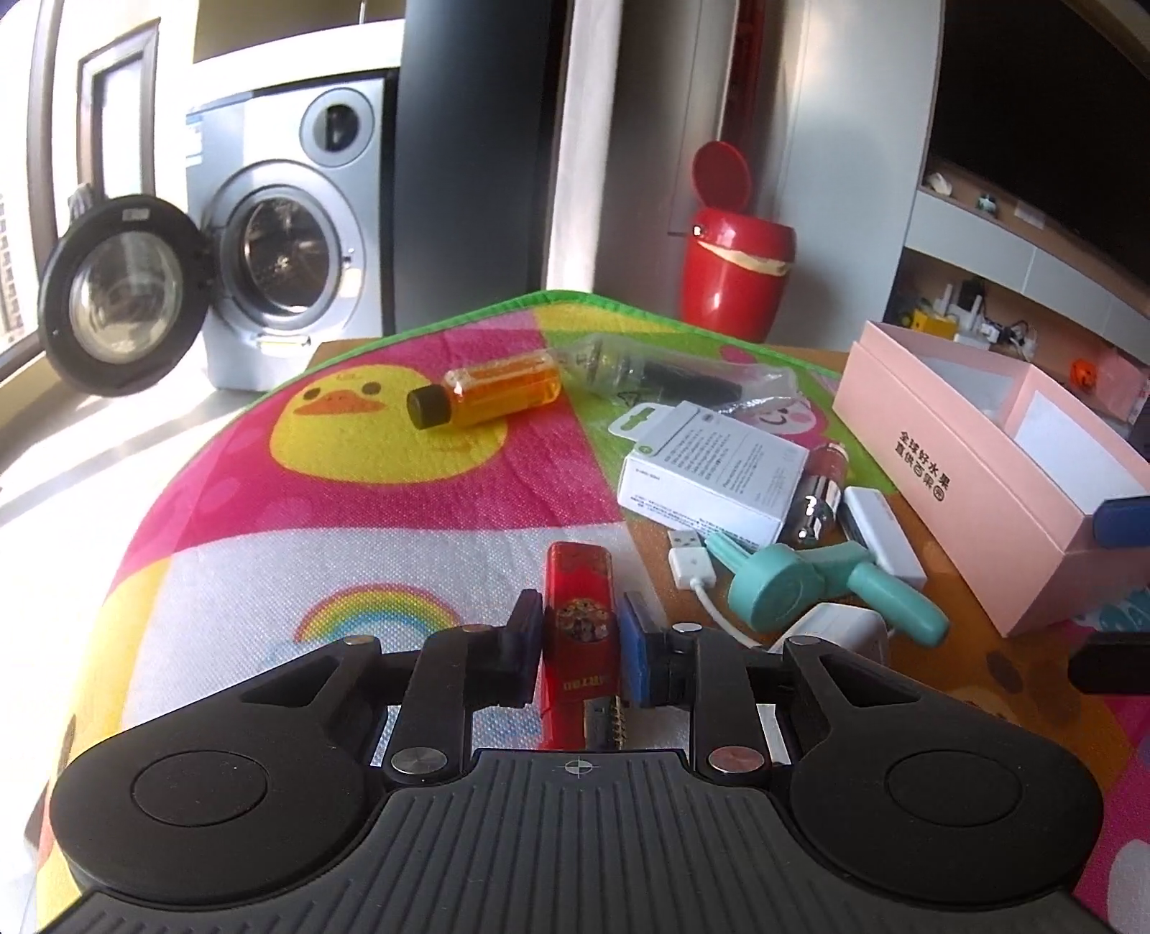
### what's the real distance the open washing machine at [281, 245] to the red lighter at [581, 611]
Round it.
~141 centimetres

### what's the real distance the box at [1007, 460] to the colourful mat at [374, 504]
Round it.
~27 centimetres

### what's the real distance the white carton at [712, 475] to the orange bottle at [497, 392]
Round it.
~12 centimetres

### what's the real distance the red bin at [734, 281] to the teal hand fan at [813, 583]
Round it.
~106 centimetres

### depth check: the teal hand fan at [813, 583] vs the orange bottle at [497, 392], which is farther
The orange bottle

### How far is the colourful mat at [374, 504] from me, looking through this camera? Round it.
~21 centimetres

